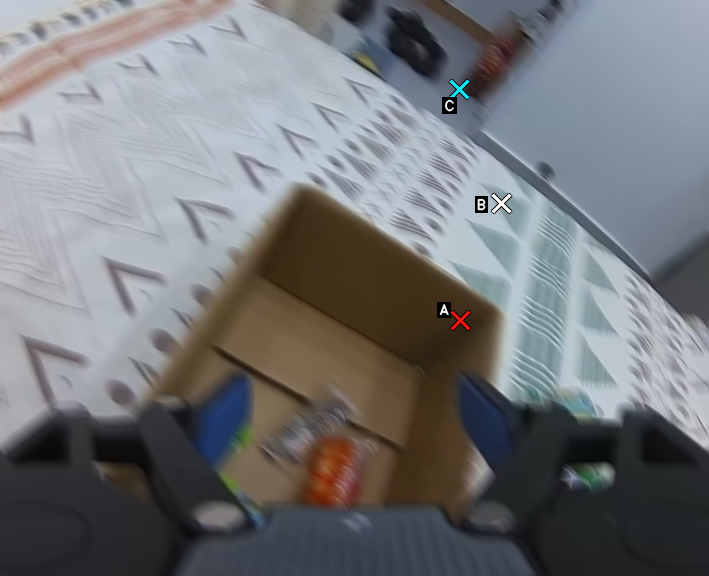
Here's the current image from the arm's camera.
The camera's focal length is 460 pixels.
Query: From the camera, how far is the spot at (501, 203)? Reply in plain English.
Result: Along the camera's viewing axis, the spot at (501, 203) is 55.7 centimetres out.
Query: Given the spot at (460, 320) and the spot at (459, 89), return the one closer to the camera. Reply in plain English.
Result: The spot at (460, 320) and the spot at (459, 89) differ in depth, and the closer of them is the spot at (460, 320).
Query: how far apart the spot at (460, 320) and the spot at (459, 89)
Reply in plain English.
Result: The estimated distance from the spot at (459, 89) to the spot at (460, 320) is 173.2 centimetres.
